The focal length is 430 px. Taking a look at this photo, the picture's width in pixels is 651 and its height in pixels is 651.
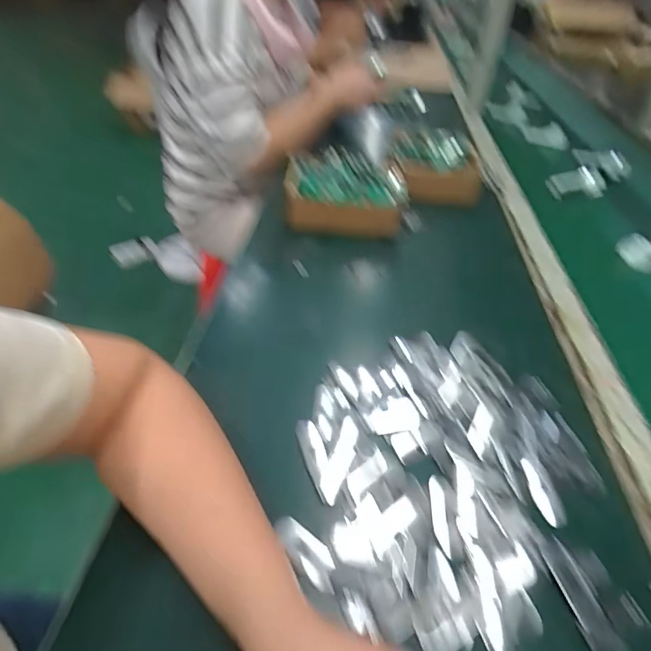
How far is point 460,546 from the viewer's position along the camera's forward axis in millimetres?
309

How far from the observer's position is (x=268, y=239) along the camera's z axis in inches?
29.27

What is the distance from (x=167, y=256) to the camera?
167.7cm

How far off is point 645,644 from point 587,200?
68.9cm

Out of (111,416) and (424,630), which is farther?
(111,416)

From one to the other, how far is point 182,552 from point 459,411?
257 mm

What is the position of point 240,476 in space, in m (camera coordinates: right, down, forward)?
(-0.060, 0.107, 0.304)

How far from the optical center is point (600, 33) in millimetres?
2088

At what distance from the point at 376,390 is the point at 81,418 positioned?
246mm

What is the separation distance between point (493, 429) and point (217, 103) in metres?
0.69

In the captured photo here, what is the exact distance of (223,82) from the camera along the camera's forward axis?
2.366ft

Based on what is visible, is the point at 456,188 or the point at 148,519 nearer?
the point at 148,519

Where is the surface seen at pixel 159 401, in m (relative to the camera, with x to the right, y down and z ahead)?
(-0.126, 0.058, 0.327)

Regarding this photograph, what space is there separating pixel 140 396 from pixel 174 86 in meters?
0.73

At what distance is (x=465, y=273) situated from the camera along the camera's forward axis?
2.581ft

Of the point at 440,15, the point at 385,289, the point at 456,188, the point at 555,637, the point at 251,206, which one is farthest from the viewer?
the point at 440,15

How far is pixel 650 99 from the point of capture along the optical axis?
3.380 ft

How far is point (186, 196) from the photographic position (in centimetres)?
95.0

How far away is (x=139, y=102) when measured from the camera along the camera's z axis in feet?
7.90

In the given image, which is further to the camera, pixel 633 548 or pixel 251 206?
pixel 251 206

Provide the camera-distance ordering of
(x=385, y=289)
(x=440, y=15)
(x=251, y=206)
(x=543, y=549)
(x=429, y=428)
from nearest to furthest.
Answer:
(x=543, y=549) < (x=429, y=428) < (x=385, y=289) < (x=251, y=206) < (x=440, y=15)

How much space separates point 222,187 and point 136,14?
0.62 meters

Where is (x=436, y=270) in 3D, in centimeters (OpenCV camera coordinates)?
(20.6, -10.2, 79.5)
